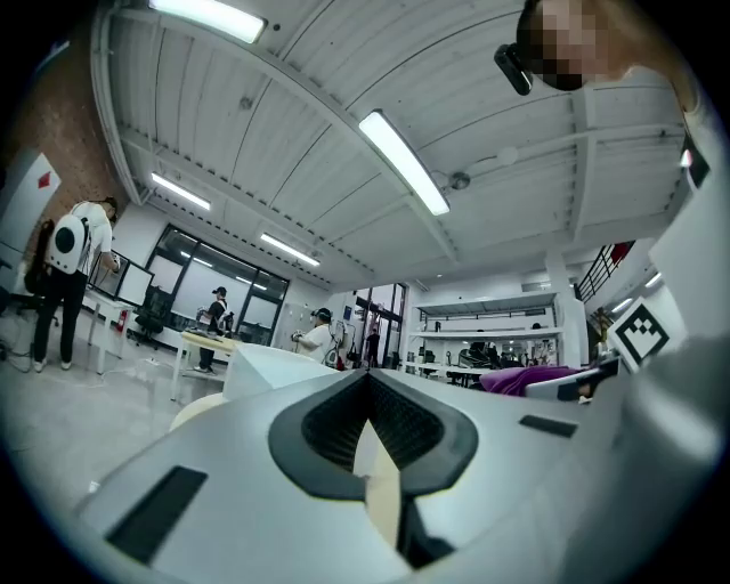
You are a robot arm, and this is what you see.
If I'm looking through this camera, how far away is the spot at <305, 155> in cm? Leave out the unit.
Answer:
163
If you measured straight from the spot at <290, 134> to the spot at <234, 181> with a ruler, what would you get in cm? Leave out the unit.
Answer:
134
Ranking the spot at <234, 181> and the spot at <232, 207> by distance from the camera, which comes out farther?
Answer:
spot at <232, 207>
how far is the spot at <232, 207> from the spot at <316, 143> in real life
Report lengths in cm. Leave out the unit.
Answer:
224
